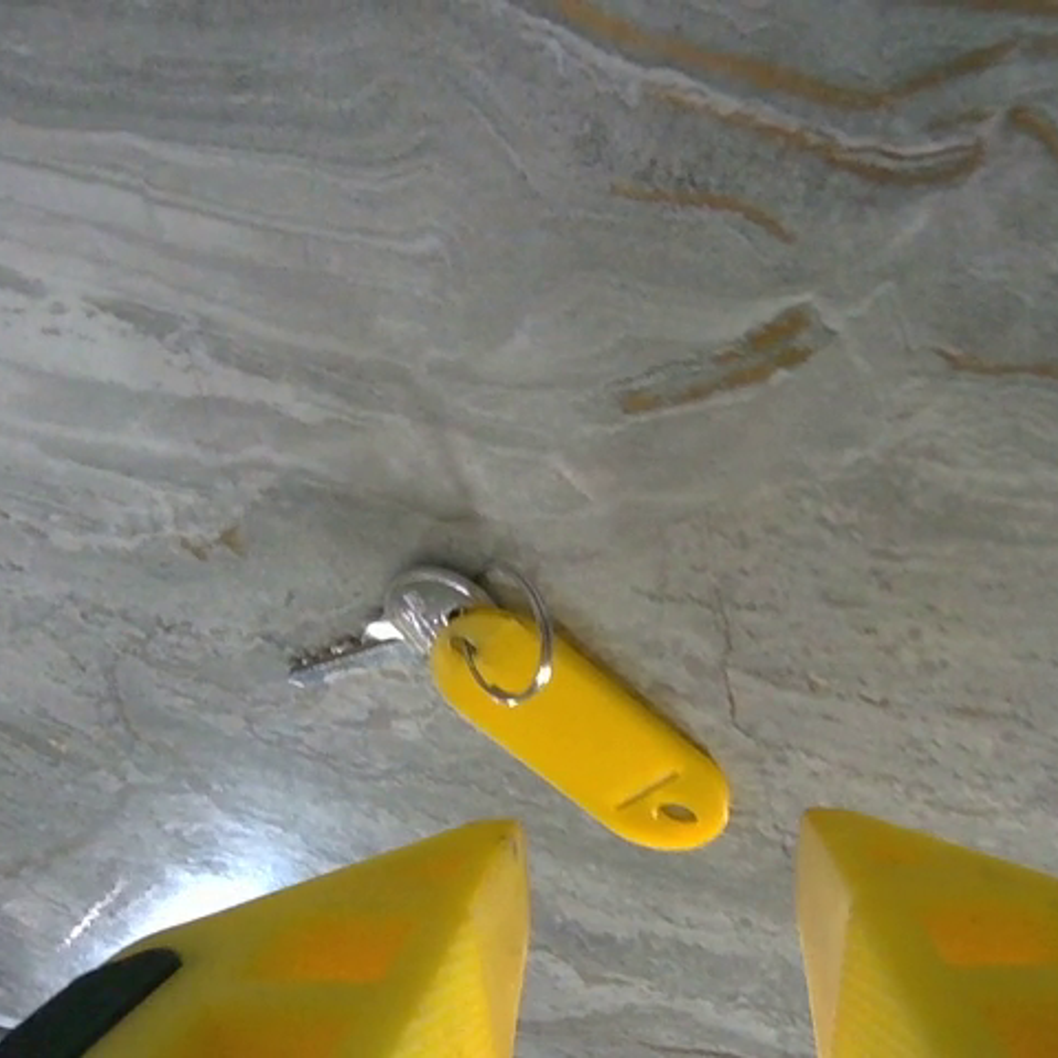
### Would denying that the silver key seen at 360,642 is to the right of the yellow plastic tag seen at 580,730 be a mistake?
no

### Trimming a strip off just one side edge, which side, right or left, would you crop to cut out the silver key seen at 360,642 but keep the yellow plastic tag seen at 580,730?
left

